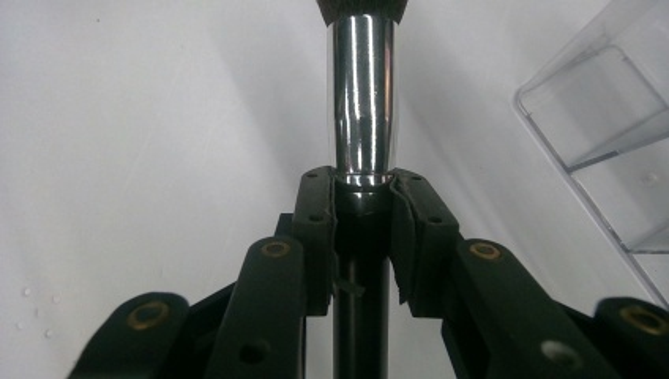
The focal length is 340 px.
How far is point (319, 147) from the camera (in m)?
0.163
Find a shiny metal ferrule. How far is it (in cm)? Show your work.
Pixel: (360, 78)
Edge pixels: (328, 101), (393, 101)
Apparent size = 393 − 328 = 65 px
True size ≈ 1.9 cm
Distance = focal length × true size ÷ apparent size = 340 × 1.9 ÷ 65 = 9.9 cm
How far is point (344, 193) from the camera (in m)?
0.098
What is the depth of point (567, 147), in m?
0.155
